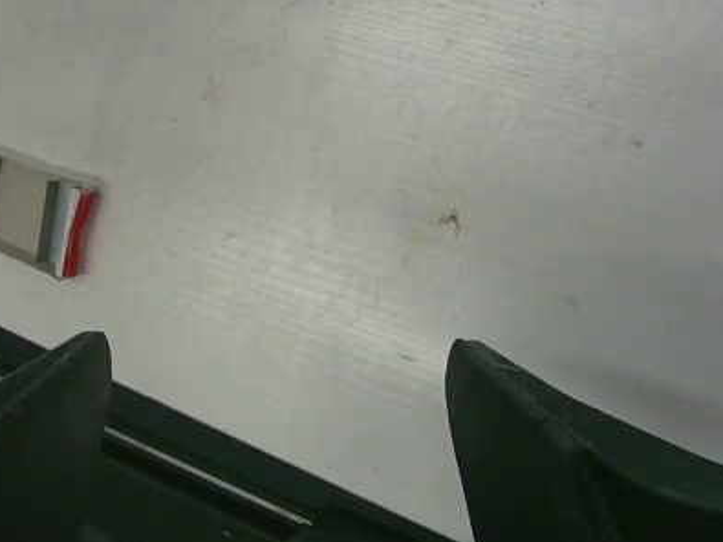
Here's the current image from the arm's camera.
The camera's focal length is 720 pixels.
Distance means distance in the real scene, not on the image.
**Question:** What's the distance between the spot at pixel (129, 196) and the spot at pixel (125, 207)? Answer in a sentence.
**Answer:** In the real scene, the spot at pixel (129, 196) and the spot at pixel (125, 207) are separated by 0.005 metres, point to point.

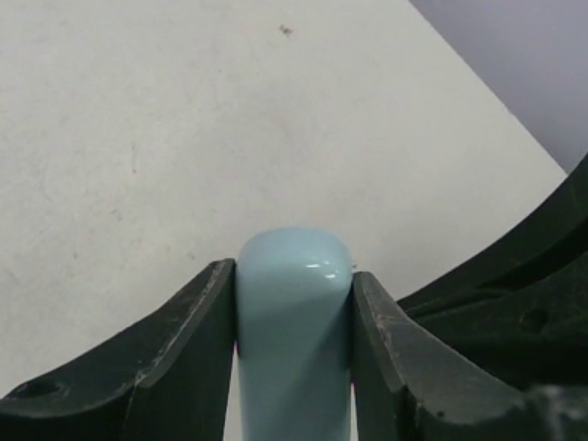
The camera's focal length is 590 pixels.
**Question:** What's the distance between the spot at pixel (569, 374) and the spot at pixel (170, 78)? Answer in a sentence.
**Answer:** In the real scene, the spot at pixel (569, 374) and the spot at pixel (170, 78) are separated by 0.346 metres, point to point.

